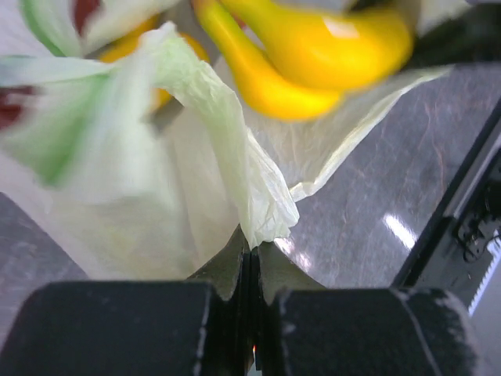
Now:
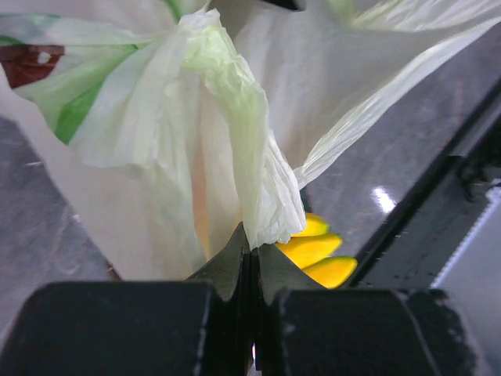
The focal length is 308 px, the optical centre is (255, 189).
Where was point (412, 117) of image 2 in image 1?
[397, 190]
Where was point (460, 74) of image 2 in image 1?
[438, 140]
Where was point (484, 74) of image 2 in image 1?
[461, 135]
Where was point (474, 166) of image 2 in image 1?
[469, 225]
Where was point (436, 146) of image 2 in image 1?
[426, 212]
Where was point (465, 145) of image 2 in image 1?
[456, 204]
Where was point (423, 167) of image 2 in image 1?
[416, 234]
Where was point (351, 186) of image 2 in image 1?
[346, 268]
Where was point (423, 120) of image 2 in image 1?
[408, 190]
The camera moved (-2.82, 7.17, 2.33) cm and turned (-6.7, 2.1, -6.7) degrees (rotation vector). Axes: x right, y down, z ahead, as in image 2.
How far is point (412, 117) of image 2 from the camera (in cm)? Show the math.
In image 1: (397, 190)
Lens distortion: small
Corrected for the turn = (397, 190) rotated by (6.7, -2.1, 6.7) degrees = (385, 170)
Parallax in y = 170 − 117 = 53 px
Pixels from centre = 170 − 189 = -19 px
Depth = (focal length × move down − pixels from centre × move ahead) / parallax = (308 × 7.17 − (-19) × 2.33) / 53 = (2208.36 − (-44.27)) / 53 = 2252.63 / 53 = 42.5 cm
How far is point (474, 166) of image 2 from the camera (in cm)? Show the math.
In image 1: (469, 225)
Lens distortion: small
Corrected for the turn = (469, 225) rotated by (6.7, -2.1, 6.7) degrees = (447, 212)
Parallax in y = 212 − 166 = 46 px
Pixels from centre = 212 − 189 = 23 px
Depth = (focal length × move down − pixels from centre × move ahead) / parallax = (308 × 7.17 − 23 × 2.33) / 46 = (2208.36 − 53.59) / 46 = 2154.77 / 46 = 46.8 cm
